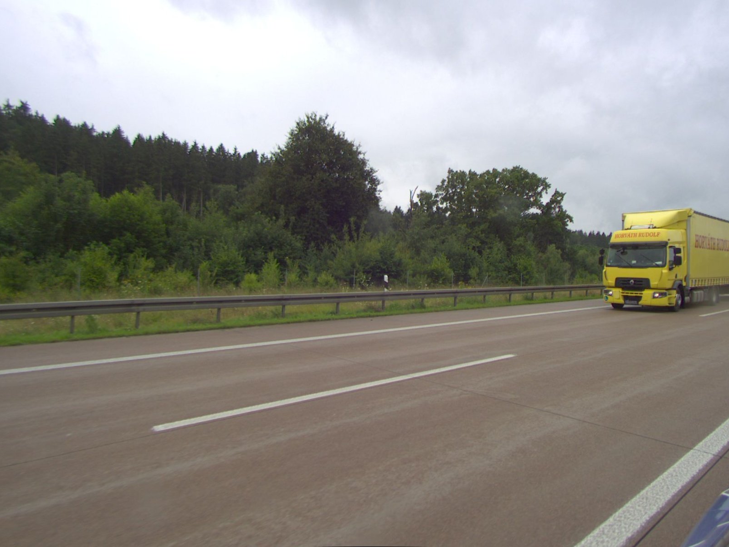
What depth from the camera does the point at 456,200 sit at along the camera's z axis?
191 feet

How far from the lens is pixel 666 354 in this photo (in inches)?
313

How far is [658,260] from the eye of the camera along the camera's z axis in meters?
16.9

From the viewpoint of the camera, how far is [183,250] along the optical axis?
33.9m

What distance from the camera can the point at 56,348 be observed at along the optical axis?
8.44 metres

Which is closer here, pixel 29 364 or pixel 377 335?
pixel 29 364

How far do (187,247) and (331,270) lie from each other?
10.8 metres

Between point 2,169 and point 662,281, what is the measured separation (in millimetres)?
70799

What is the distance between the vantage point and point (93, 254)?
2480cm

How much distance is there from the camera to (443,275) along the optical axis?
38.3 m

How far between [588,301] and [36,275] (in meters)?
26.2

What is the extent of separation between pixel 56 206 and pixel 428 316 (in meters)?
26.1

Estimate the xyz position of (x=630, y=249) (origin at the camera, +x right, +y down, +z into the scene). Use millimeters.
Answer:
(11170, -990, 18796)

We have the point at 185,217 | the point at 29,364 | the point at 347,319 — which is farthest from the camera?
the point at 185,217

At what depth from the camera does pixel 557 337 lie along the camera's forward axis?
10.0m

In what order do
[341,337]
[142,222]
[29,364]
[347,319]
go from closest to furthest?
[29,364]
[341,337]
[347,319]
[142,222]

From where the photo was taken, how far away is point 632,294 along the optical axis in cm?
1765

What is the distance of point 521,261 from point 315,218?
909 inches

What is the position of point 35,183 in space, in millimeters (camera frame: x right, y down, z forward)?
(-20023, -5271, 27846)

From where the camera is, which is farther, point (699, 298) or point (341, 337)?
point (699, 298)

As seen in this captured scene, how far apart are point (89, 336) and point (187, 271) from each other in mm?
20102

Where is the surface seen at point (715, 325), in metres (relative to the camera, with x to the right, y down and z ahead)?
(9.41, 1.34, 11.99)

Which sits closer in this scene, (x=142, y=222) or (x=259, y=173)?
(x=142, y=222)
